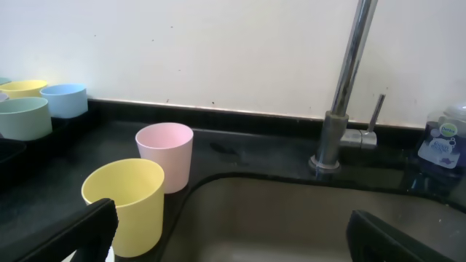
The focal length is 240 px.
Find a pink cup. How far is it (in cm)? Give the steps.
Pixel: (164, 138)
Edge pixels: (164, 123), (164, 192)
Size in pixels = 192 - 123 = 69 px
Actual size ≈ 10.2 cm
Depth = focal length · actual size / size in pixels = 240 · 10.2 / 69 = 35.5 cm
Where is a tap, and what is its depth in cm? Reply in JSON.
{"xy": [337, 137], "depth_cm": 38.6}
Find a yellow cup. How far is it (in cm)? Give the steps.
Pixel: (127, 181)
Edge pixels: (111, 163), (156, 242)
Size in pixels = √((156 - 111)² + (242 - 163)²) = 91 px
Actual size ≈ 10.2 cm
Depth = focal length · actual size / size in pixels = 240 · 10.2 / 91 = 26.9 cm
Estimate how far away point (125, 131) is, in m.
0.510
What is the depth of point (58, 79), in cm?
52.8
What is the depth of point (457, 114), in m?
0.394
